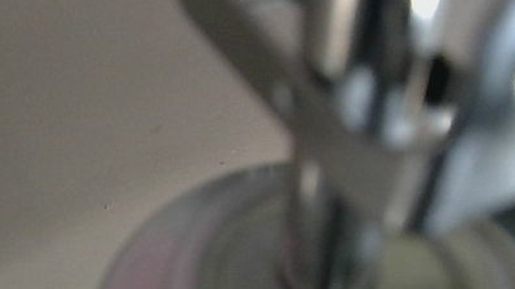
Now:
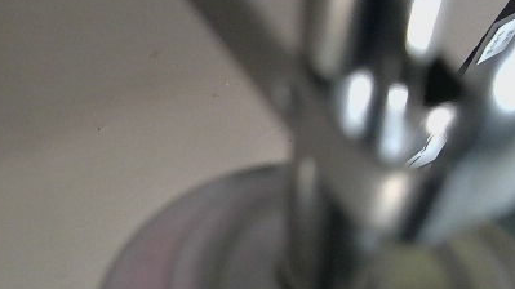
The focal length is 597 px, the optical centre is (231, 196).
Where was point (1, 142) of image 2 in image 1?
[7, 227]
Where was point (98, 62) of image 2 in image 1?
[100, 141]
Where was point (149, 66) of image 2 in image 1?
[152, 140]
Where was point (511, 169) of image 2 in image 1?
moved
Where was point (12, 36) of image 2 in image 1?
[10, 125]
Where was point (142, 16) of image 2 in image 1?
[142, 93]
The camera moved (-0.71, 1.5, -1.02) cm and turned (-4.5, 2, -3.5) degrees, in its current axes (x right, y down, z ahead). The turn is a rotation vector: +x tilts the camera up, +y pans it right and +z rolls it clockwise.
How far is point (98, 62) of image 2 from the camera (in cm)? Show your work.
Match in image 1: (100, 141)
Lens distortion: small
With the camera's turn undone = (100, 141) rotated by (4.5, -2, 3.5) degrees = (82, 84)
Disparity in y = 84 - 62 = 22 px
Pixels from centre = 84 - 196 = -112 px
Depth = (focal length × move down - pixels from centre × move ahead) / disparity = (597 × 1.5 - (-112) × (-1.02)) / 22 = (895.5 - 114.24) / 22 = 781.26 / 22 = 35.5 cm
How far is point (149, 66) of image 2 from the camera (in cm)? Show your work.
Match in image 1: (152, 140)
Lens distortion: small
With the camera's turn undone = (152, 140) rotated by (4.5, -2, 3.5) degrees = (135, 86)
Disparity in y = 86 - 66 = 20 px
Pixels from centre = 86 - 196 = -110 px
Depth = (focal length × move down - pixels from centre × move ahead) / disparity = (597 × 1.5 - (-110) × (-1.02)) / 20 = (895.5 - 112.2) / 20 = 783.3 / 20 = 39.2 cm
